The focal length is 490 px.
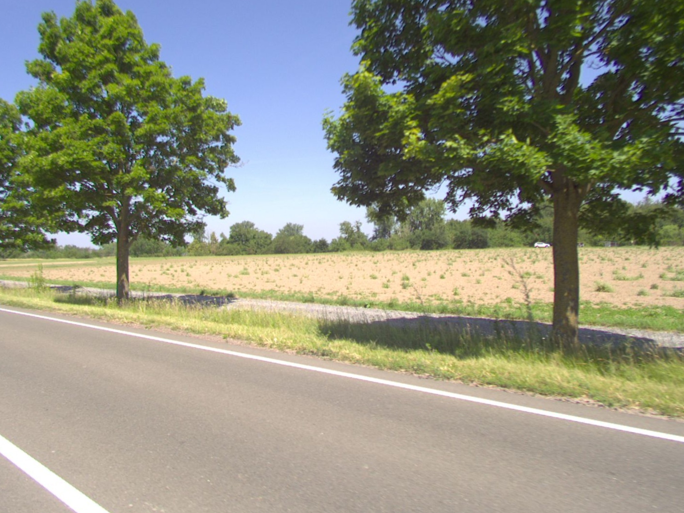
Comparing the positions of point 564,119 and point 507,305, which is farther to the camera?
point 507,305

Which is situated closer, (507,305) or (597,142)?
(597,142)

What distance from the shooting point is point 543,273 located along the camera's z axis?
40.0 meters

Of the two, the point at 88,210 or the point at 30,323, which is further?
the point at 88,210

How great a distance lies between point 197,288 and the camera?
30.9 m

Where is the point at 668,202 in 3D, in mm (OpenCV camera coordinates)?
(6529, -1059, 10319)

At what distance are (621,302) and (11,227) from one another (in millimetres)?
33495

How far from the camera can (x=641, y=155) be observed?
18.2ft

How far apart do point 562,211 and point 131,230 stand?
1540 centimetres

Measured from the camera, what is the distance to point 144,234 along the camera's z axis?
17221 millimetres

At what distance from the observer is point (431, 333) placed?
12.4 meters

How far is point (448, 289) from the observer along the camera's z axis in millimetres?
26976

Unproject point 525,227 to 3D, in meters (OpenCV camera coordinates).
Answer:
(3.47, -0.54, 9.53)

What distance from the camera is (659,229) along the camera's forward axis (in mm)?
7752

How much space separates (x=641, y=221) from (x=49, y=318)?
12.9m

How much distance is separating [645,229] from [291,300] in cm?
1576

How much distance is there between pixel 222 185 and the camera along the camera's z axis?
743 inches

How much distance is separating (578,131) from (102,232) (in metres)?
17.0

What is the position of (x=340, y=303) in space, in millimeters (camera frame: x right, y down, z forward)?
(-122, 1876, 20103)

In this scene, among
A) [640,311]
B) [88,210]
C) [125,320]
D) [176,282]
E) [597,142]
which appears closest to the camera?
[597,142]

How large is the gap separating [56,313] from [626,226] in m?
13.8

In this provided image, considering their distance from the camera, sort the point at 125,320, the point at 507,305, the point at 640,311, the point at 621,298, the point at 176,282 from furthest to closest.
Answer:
1. the point at 176,282
2. the point at 621,298
3. the point at 507,305
4. the point at 640,311
5. the point at 125,320

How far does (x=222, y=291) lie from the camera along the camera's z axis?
2819 centimetres
